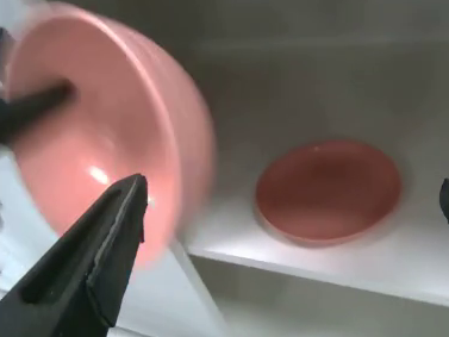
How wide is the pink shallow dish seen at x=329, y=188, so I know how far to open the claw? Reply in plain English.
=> The pink shallow dish seen at x=329, y=188 measures 6.5 in across.
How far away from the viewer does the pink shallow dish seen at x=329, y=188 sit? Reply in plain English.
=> Measured from the camera, the pink shallow dish seen at x=329, y=188 is 18.2 in away.
